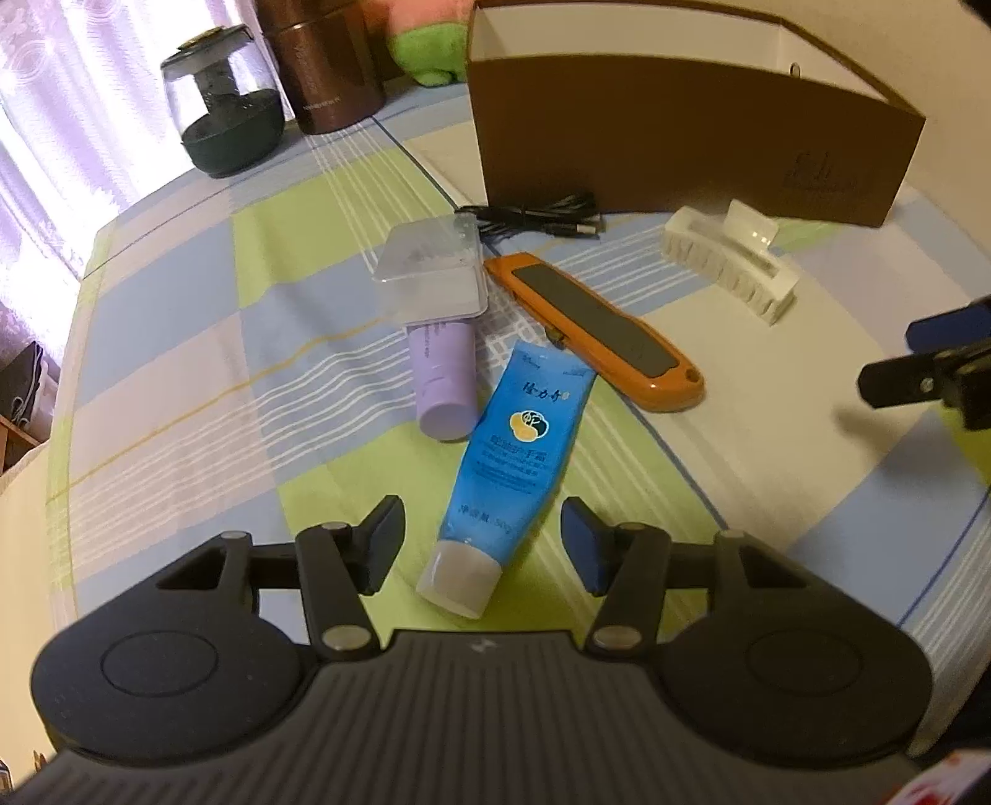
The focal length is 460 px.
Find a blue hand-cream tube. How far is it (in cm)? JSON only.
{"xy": [524, 431], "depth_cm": 20.9}
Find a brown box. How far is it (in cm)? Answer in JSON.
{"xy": [648, 104], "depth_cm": 21.8}
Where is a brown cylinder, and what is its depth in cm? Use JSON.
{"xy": [318, 40], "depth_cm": 34.4}
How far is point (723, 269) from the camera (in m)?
0.237
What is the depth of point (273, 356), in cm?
26.1
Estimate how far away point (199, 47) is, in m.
0.290
